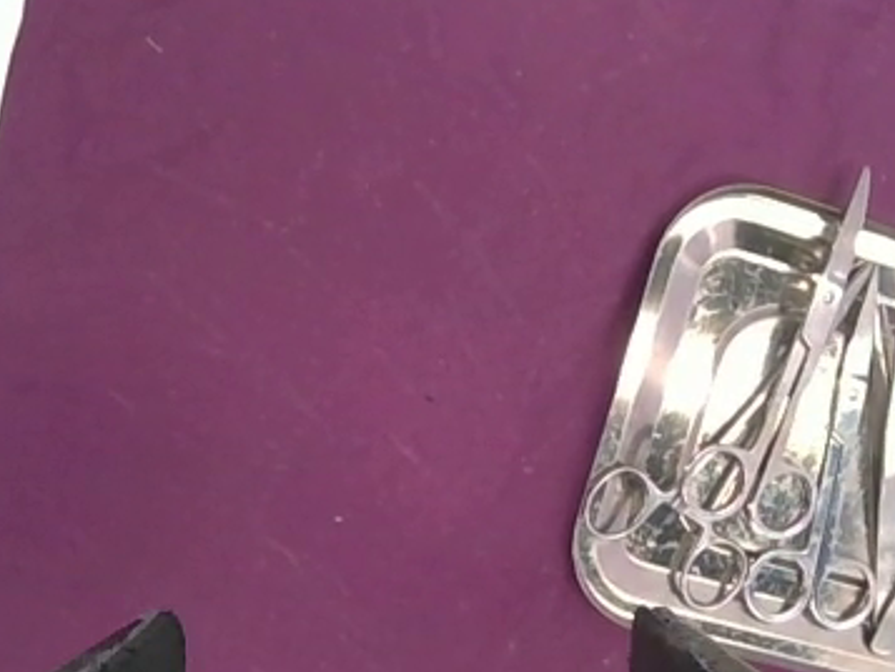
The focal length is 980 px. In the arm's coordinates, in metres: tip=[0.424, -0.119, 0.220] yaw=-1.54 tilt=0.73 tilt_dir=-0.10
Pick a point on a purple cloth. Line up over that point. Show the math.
Purple cloth: at (359, 126)
Spot straight below the gripper: (368, 466)
Gap right in the picture ≈ -0.002 m
Gap up in the picture ≈ 0.116 m
Picture right, in the arm's axes = (cos(yaw), sin(yaw)) = (cos(-1.54), sin(-1.54)) = (0.031, -1.000)
Picture up, in the arm's axes = (-sin(yaw), cos(yaw)) = (1.000, 0.031)
Move = gap right × picture right + gap up × picture up = -0.002 × (0.031, -1.000) + 0.116 × (1.000, 0.031) = (0.116, 0.006) m
Target = tip + move = (0.424, -0.119) + (0.116, 0.006) = (0.540, -0.113) m
Length of the move = √(0.116² + 0.006²) = 0.116 m
Lined up before the move (within 0.02 m)? 0.116 ≥ 0.02, so no
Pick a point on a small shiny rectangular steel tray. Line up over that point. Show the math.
Small shiny rectangular steel tray: at (738, 259)
Spot straight below the gripper: (368, 466)
Gap right in the picture ≈ 0.132 m
Gap up in the picture ≈ 0.074 m
Picture right, in the arm's axes = (cos(yaw), sin(yaw)) = (cos(-1.54), sin(-1.54)) = (0.031, -1.000)
Picture up, in the arm's axes = (-sin(yaw), cos(yaw)) = (1.000, 0.031)
Move = gap right × picture right + gap up × picture up = 0.132 × (0.031, -1.000) + 0.074 × (1.000, 0.031) = (0.078, -0.130) m
Target = tip + move = (0.424, -0.119) + (0.078, -0.130) = (0.502, -0.249) m
Length of the move = √(0.078² + (-0.130)²) = 0.152 m
Lined up before the move (within 0.02 m)? 0.152 ≥ 0.02, so no
